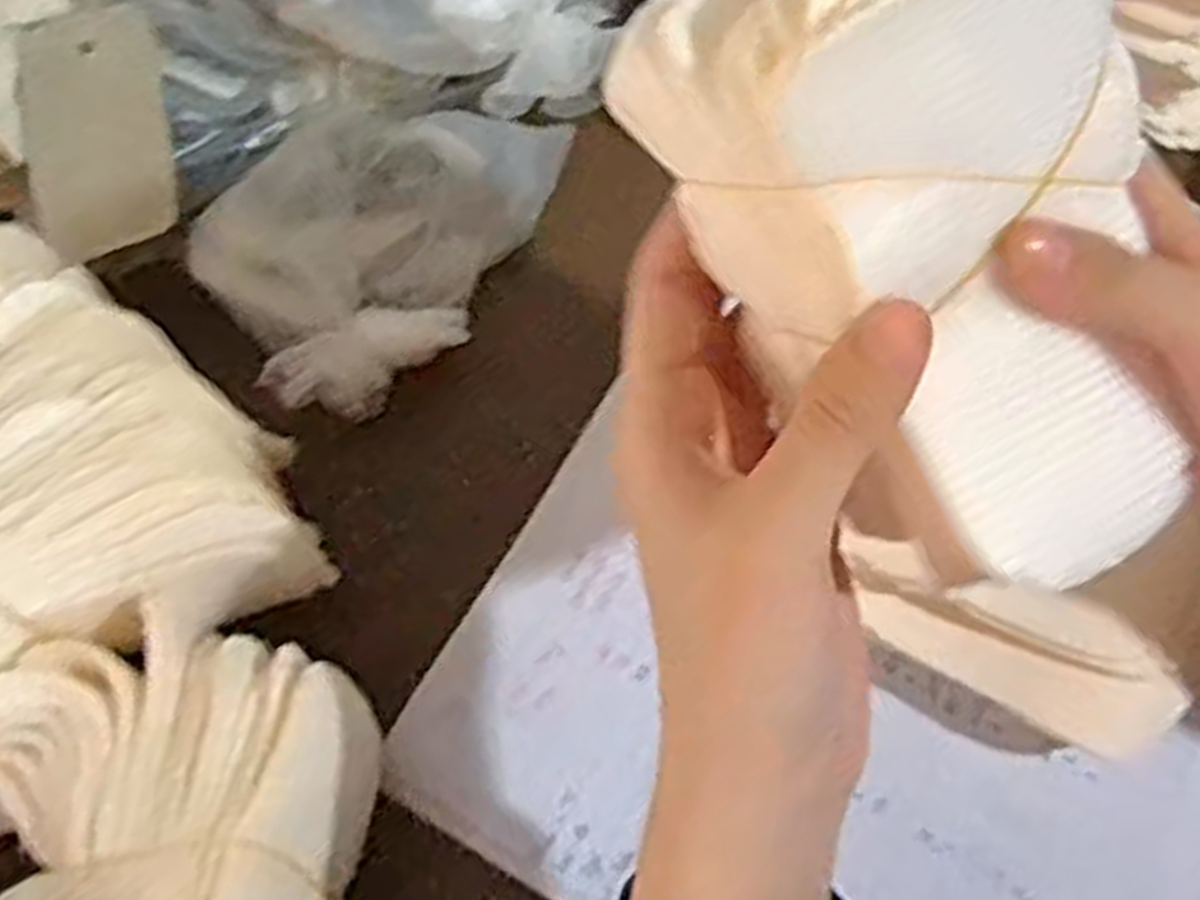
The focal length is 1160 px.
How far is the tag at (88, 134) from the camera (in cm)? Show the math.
Endpoints: (81, 9), (114, 253)
Physical size ~ 9.5 cm
Apparent size = sqrt((114 - 81)**2 + (253 - 9)**2) = 246 px
Depth = focal length * physical size / apparent size = 1160 * 9.5 / 246 = 44.8 cm
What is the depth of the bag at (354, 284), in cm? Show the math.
Endpoints: (186, 235), (532, 235)
Physical size ~ 13.6 cm
Apparent size = 532 - 186 = 346 px
Depth = focal length * physical size / apparent size = 1160 * 13.6 / 346 = 45.6 cm
